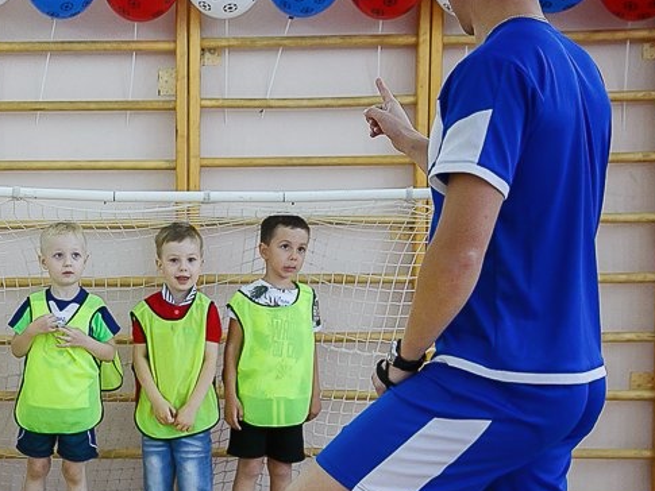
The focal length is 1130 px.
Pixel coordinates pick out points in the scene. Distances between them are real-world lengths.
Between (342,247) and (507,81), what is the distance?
9.68 ft

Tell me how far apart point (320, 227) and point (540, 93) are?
291cm

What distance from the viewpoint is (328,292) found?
4.81m

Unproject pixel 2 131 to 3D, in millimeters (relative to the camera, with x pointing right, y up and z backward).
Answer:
(-1368, 491, -4691)

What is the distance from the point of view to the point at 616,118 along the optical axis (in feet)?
16.1

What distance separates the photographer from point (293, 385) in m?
4.23

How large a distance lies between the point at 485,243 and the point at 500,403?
262 millimetres

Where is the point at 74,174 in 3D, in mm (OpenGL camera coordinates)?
(-1063, 306, -4729)

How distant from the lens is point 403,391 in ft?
6.31

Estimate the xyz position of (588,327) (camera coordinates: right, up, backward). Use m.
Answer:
(0.42, -0.14, -1.99)

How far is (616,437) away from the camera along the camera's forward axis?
494 cm

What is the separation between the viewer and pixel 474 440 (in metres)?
1.89

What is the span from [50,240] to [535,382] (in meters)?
2.66

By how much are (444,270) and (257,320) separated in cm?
244

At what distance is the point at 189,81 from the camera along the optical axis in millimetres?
4672

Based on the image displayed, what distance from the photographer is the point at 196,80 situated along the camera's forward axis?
4.68 metres

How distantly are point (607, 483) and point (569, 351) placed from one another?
3.18 m

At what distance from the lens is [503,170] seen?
1.88 meters
